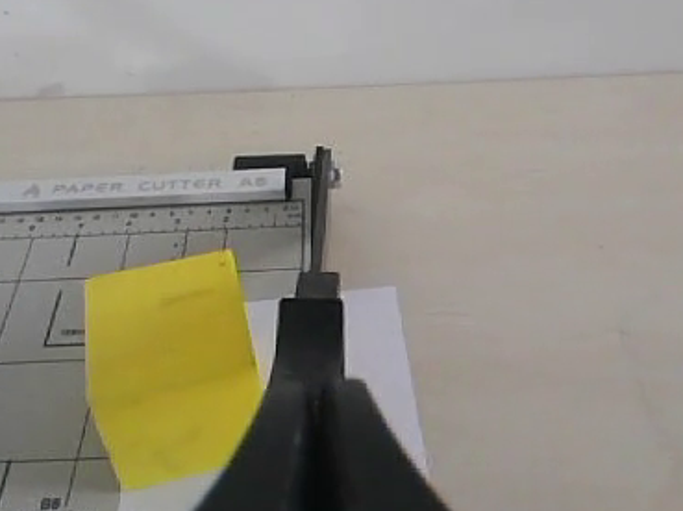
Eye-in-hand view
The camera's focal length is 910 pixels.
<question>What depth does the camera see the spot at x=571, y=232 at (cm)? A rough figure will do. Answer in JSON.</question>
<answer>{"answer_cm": 50}</answer>
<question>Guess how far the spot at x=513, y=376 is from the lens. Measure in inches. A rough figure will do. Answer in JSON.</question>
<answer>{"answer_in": 17}</answer>
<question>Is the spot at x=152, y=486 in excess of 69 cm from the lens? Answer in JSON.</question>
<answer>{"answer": false}</answer>
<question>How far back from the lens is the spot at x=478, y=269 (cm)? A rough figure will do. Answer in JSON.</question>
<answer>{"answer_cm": 49}</answer>
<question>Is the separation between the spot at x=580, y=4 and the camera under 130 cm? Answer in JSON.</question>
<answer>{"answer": true}</answer>
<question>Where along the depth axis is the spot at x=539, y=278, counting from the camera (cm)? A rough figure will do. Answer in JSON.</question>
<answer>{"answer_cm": 48}</answer>
